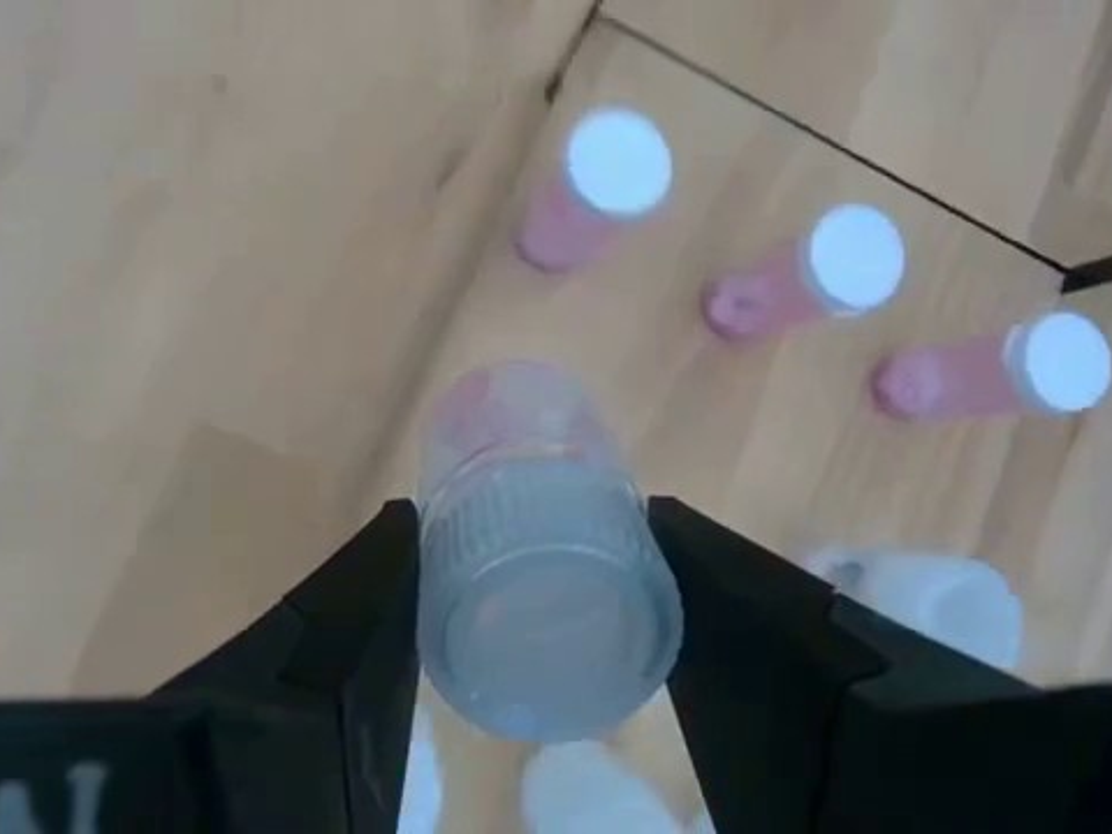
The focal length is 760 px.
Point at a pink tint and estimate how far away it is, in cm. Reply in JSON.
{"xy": [941, 381], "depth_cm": 23.2}
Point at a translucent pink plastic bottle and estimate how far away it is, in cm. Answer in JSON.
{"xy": [1034, 369], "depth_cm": 20.0}
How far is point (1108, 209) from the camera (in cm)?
33.3
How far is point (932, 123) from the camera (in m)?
0.321
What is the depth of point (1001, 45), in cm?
33.0
